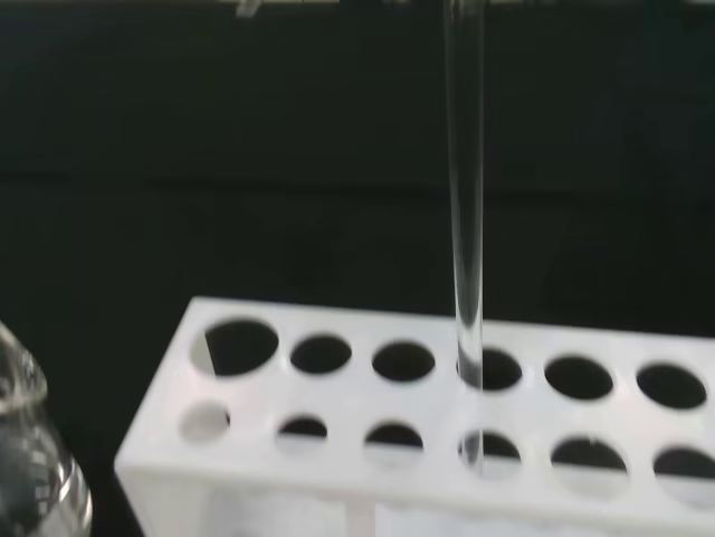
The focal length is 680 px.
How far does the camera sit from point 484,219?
1.409ft

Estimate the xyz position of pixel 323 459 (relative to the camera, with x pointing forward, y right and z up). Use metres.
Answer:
(0.203, -0.011, -0.056)

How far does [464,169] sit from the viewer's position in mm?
166

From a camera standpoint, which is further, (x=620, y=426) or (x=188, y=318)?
(x=188, y=318)

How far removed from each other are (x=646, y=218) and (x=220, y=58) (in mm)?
396

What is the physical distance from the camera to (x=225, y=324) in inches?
9.87

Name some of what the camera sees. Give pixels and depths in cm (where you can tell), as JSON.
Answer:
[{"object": "white test tube rack", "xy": [369, 379], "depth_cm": 22.5}, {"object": "black cloth", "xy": [223, 168], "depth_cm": 48.7}, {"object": "glass rod", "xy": [465, 257]}]

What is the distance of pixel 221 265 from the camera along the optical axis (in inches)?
16.05

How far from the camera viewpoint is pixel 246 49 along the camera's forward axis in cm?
63.4

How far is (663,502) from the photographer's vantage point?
188 millimetres

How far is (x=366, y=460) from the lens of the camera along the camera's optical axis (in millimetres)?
202

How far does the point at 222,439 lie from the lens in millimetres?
209

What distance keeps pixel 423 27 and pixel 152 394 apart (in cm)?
52.5

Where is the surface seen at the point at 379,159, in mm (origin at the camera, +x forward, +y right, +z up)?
(486, 13, 79)

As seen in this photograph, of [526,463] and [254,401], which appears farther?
[254,401]

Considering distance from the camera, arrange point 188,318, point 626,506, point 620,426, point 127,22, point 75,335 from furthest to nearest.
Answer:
point 127,22 > point 75,335 > point 188,318 > point 620,426 > point 626,506

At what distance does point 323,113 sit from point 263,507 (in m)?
0.340

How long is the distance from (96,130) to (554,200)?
13.72 inches
